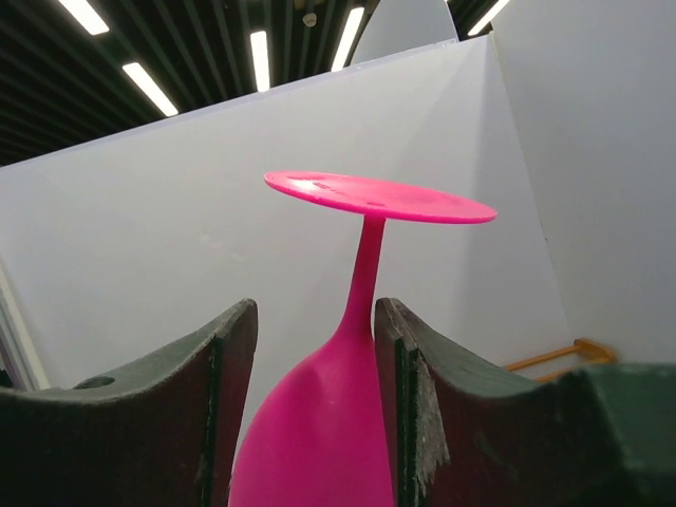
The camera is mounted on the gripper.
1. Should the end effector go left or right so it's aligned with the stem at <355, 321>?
right
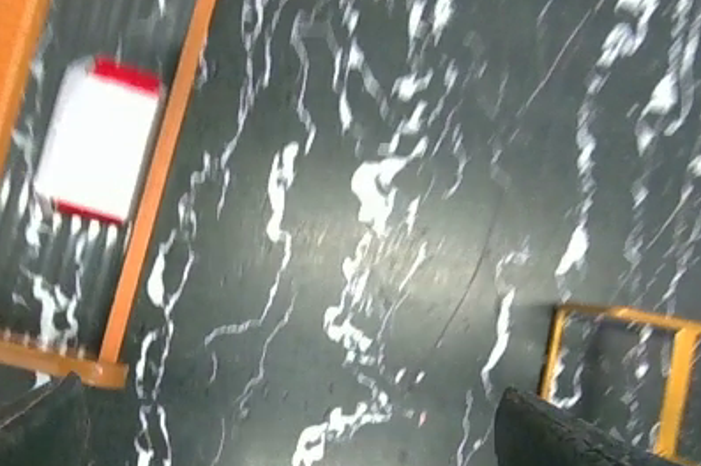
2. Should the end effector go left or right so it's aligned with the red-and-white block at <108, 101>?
left
